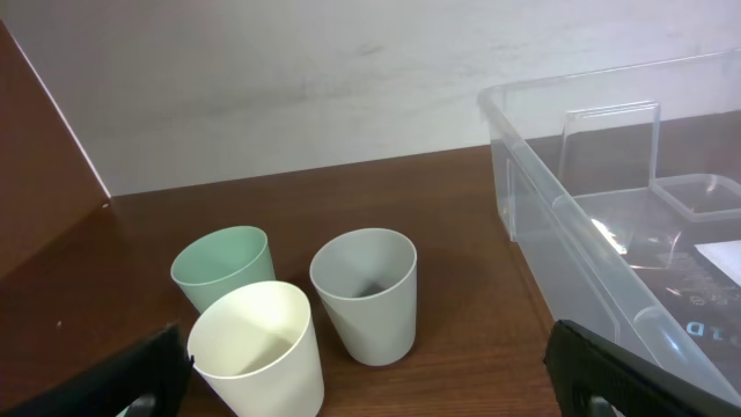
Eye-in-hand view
Question: How far must the arm move sideways so the gripper is aligned with the container seen at (616, 139)?
Answer: right: 26 cm

Question: How far is it, along the gripper's heading, from the fingertips to the mint-green cup seen at (225, 262)?
Answer: 22 cm

Question: How far must the fingertips go to be at the white cup seen at (364, 264)?
Answer: 22 cm

Question: What direction, left or right, puts the gripper in line with the mint-green cup seen at (225, 262)?
Answer: left

